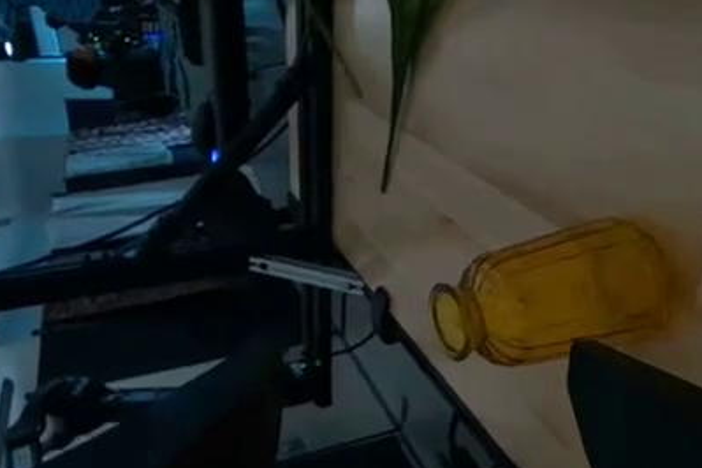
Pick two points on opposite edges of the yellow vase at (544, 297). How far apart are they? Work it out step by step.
True span: about 11.8 cm
Endpoints: (433, 325), (672, 265)
Apparent span = sqrt((672 - 433)^2 + (325 - 265)^2) = 246 px
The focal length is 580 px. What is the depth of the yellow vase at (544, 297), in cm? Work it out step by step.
Distance from the camera = focal length * true span / apparent span = 580 * 11.8 / 246 = 27.8 cm
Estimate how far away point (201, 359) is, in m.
3.084
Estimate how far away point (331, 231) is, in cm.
73.4
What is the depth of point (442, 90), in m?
0.437
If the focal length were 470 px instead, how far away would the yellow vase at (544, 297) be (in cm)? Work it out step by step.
Distance from the camera = focal length * true span / apparent span = 470 * 11.8 / 246 = 22.5 cm
